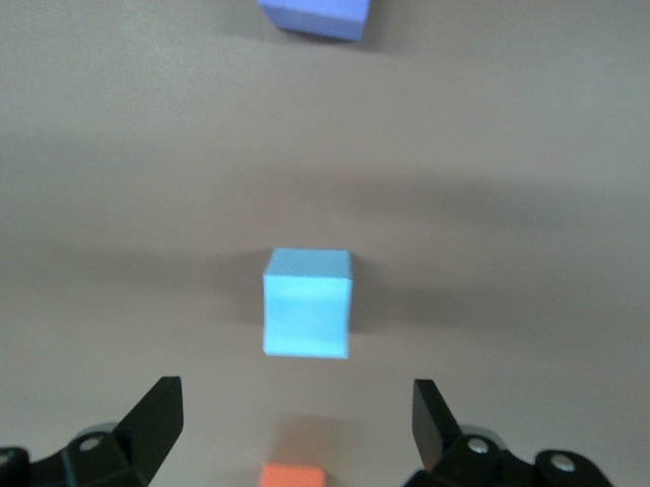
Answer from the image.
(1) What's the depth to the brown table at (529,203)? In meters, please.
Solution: 0.308 m.
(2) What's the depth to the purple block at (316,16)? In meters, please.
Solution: 0.225 m.
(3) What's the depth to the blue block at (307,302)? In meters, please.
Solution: 0.267 m.
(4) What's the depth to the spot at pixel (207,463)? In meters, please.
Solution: 0.394 m.
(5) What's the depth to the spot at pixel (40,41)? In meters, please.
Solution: 0.277 m.
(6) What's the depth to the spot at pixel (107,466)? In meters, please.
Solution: 0.097 m.
